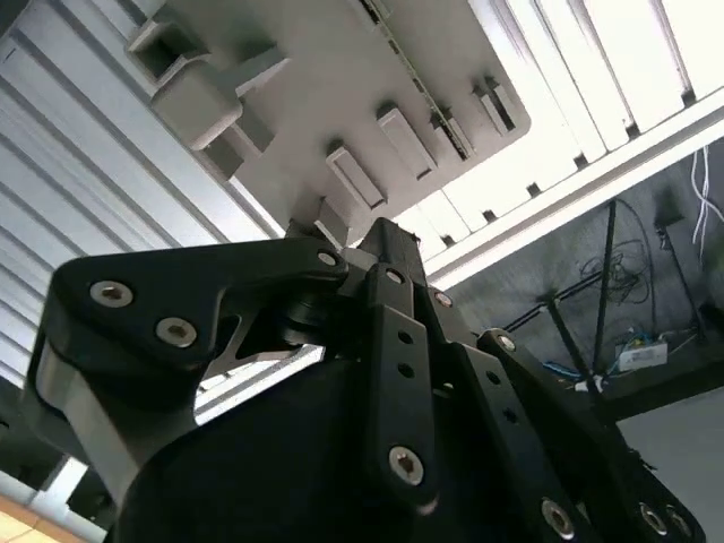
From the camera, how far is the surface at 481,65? about 305 mm
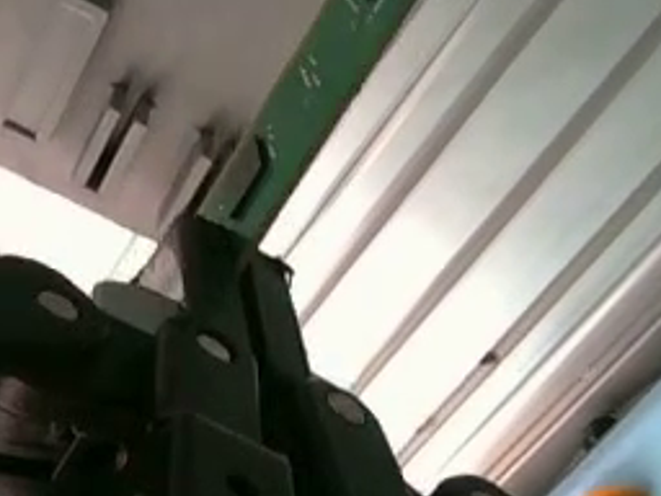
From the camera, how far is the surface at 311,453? about 121 mm
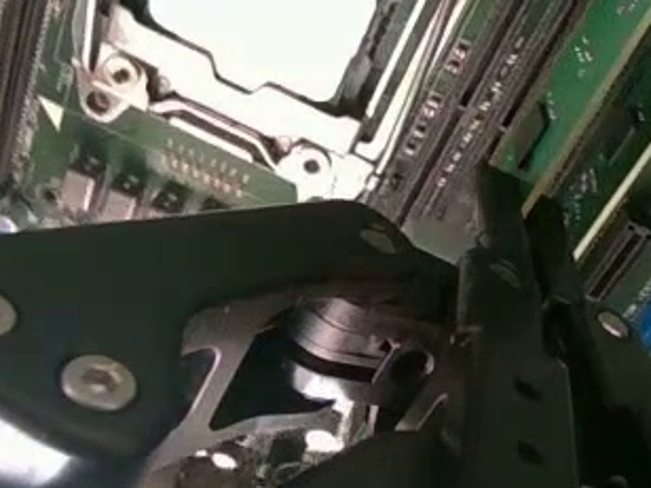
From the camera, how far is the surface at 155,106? about 198 mm
